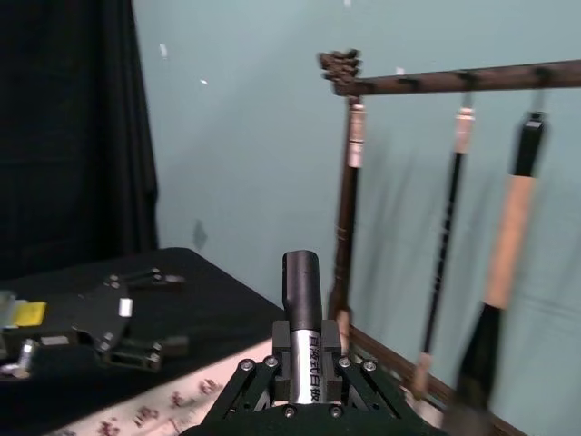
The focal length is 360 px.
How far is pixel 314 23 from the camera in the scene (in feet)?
1.50

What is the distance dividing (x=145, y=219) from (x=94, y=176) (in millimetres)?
156

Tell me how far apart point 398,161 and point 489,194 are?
11.0cm

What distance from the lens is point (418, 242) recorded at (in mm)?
415

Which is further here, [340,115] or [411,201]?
[340,115]

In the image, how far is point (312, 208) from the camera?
1.701 ft

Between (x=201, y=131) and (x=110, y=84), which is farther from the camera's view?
(x=110, y=84)

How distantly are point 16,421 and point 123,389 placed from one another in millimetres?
93

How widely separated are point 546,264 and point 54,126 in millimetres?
914

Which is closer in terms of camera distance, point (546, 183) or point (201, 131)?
point (546, 183)

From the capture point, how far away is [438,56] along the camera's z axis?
14.12 inches

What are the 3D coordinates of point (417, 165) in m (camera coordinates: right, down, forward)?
(0.141, -0.060, 0.401)

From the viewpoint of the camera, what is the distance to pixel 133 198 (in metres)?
0.89

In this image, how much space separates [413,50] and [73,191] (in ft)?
2.62

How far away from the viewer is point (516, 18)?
0.31 meters

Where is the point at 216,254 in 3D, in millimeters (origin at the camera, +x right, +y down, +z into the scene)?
(-152, 72, 725)

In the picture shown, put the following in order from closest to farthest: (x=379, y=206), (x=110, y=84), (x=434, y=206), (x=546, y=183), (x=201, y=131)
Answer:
1. (x=546, y=183)
2. (x=434, y=206)
3. (x=379, y=206)
4. (x=201, y=131)
5. (x=110, y=84)

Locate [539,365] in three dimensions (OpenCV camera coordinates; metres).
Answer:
(0.230, 0.136, 0.327)

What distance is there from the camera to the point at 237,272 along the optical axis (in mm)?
682

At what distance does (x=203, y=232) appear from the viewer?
74.4 centimetres

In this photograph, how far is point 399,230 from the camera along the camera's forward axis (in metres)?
0.43

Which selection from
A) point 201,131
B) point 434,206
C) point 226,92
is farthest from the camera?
point 201,131

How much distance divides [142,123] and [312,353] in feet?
2.74
